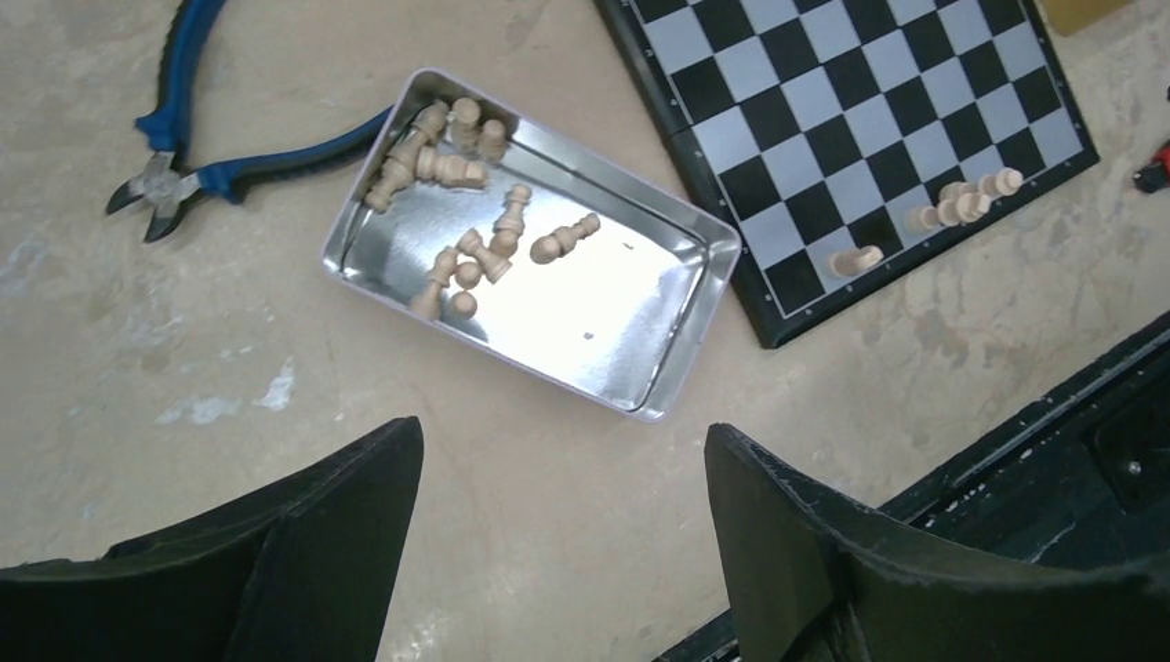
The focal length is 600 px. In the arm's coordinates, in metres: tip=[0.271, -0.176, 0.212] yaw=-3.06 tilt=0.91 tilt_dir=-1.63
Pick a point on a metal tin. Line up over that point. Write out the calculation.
Metal tin: pixel (595, 320)
Spot straight below the gripper: (516, 393)
Error right in the picture ≈ 0.046 m
Error up in the picture ≈ 0.043 m
Picture right, in the arm's axes = (cos(yaw), sin(yaw)) = (cos(-3.06), sin(-3.06)) = (-0.997, -0.082)
Picture up, in the arm's axes = (-sin(yaw), cos(yaw)) = (0.082, -0.997)
Move = error right × picture right + error up × picture up = 0.046 × (-0.997, -0.082) + 0.043 × (0.082, -0.997) = (-0.042, -0.047) m
New position = tip + move = (0.271, -0.176) + (-0.042, -0.047) = (0.229, -0.223) m
Length of the move = √((-0.042)² + (-0.047)²) = 0.063 m
Lined up before the move (within 0.02 m)? 0.063 ≥ 0.02, so no
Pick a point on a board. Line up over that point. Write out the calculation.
Board: pixel (835, 104)
Spot straight below the gripper: (516, 393)
Error right in the picture ≈ 0.194 m
Error up in the picture ≈ 0.181 m
Picture right, in the arm's axes = (cos(yaw), sin(yaw)) = (cos(-3.06), sin(-3.06)) = (-0.997, -0.082)
Picture up, in the arm's axes = (-sin(yaw), cos(yaw)) = (0.082, -0.997)
Move = error right × picture right + error up × picture up = 0.194 × (-0.997, -0.082) + 0.181 × (0.082, -0.997) = (-0.179, -0.196) m
New position = tip + move = (0.271, -0.176) + (-0.179, -0.196) = (0.092, -0.372) m
Length of the move = √((-0.179)² + (-0.196)²) = 0.265 m
Lined up before the move (within 0.02 m)? 0.265 ≥ 0.02, so no
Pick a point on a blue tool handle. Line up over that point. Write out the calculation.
Blue tool handle: pixel (164, 124)
Spot straight below the gripper: (516, 393)
Error right in the picture ≈ -0.177 m
Error up in the picture ≈ 0.134 m
Picture right, in the arm's axes = (cos(yaw), sin(yaw)) = (cos(-3.06), sin(-3.06)) = (-0.997, -0.082)
Picture up, in the arm's axes = (-sin(yaw), cos(yaw)) = (0.082, -0.997)
Move = error right × picture right + error up × picture up = -0.177 × (-0.997, -0.082) + 0.134 × (0.082, -0.997) = (0.187, -0.119) m
New position = tip + move = (0.271, -0.176) + (0.187, -0.119) = (0.458, -0.295) m
Length of the move = √(0.187² + (-0.119)²) = 0.222 m
Lined up before the move (within 0.02 m)? 0.222 ≥ 0.02, so no
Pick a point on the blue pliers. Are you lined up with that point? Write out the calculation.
Blue pliers: pixel (173, 186)
Spot straight below the gripper: (516, 393)
Error right in the picture ≈ -0.174 m
Error up in the picture ≈ 0.105 m
Picture right, in the arm's axes = (cos(yaw), sin(yaw)) = (cos(-3.06), sin(-3.06)) = (-0.997, -0.082)
Picture up, in the arm's axes = (-sin(yaw), cos(yaw)) = (0.082, -0.997)
Move = error right × picture right + error up × picture up = -0.174 × (-0.997, -0.082) + 0.105 × (0.082, -0.997) = (0.182, -0.090) m
New position = tip + move = (0.271, -0.176) + (0.182, -0.090) = (0.453, -0.266) m
Length of the move = √(0.182² + (-0.090)²) = 0.203 m
Lined up (within 0.02 m)? 0.203 ≥ 0.02, so no
